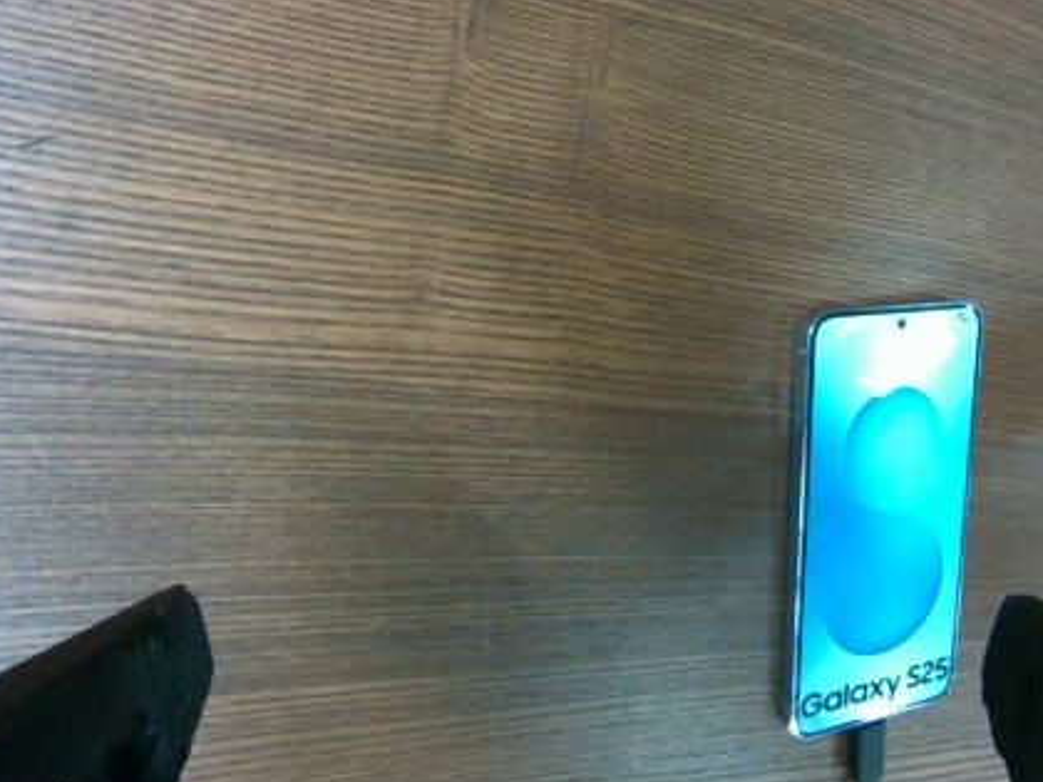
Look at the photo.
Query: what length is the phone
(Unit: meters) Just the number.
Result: 0.146
